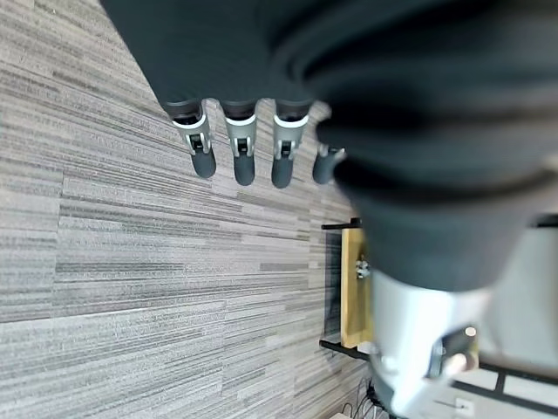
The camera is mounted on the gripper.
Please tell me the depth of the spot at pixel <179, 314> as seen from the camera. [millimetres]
705

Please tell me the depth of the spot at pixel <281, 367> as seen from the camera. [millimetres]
988

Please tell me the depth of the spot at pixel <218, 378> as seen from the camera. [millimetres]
795

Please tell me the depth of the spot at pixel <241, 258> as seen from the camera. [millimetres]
852

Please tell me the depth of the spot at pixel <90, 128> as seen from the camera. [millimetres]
541

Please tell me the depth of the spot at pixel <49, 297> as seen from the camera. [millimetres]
500

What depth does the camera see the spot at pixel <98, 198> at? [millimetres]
556

